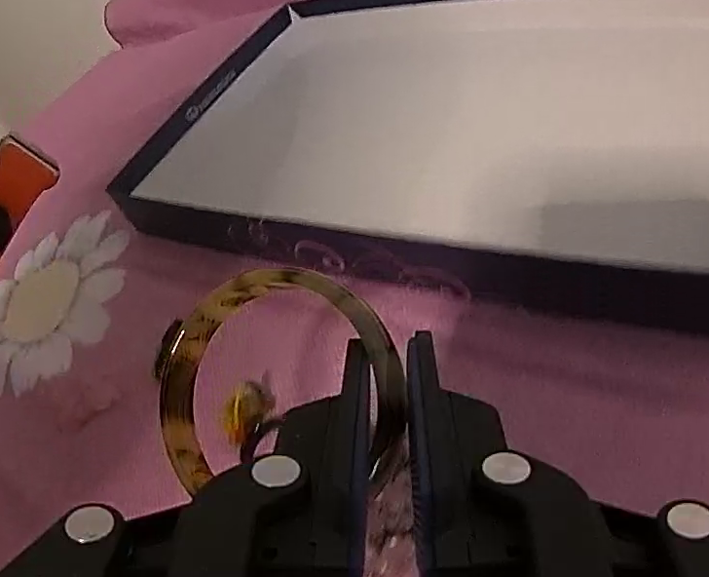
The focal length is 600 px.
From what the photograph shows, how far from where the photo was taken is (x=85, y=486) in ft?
0.700

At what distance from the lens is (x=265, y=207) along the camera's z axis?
27.7cm

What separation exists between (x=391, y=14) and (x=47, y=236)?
26.3 centimetres

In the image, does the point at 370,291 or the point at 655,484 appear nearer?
the point at 655,484

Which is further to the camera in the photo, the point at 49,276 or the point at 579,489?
the point at 49,276

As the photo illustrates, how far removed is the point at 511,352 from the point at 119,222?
0.243 meters

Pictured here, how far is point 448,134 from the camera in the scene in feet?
0.848

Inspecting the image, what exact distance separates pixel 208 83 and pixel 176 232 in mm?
109

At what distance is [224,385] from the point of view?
221 mm

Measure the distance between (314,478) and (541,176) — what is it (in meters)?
0.172

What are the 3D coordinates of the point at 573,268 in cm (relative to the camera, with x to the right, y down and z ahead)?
(6.0, -0.5, 15.7)

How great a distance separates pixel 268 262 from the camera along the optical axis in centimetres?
25.4

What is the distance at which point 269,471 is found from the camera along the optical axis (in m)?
0.082

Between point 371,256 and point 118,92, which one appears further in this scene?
point 118,92

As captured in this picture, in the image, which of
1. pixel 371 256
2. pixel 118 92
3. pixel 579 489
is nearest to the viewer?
pixel 579 489

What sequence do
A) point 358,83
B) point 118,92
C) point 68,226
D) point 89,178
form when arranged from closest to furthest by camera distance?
1. point 358,83
2. point 68,226
3. point 89,178
4. point 118,92

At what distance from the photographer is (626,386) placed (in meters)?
0.158

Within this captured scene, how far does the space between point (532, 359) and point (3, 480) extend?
232 mm

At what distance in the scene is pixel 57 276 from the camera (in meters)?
0.320

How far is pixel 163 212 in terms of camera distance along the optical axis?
270 millimetres

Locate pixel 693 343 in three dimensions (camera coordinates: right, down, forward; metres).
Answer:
(0.099, 0.019, 0.155)

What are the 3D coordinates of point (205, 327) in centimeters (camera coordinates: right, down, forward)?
(-3.6, 1.0, 14.1)

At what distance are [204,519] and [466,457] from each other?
0.129ft
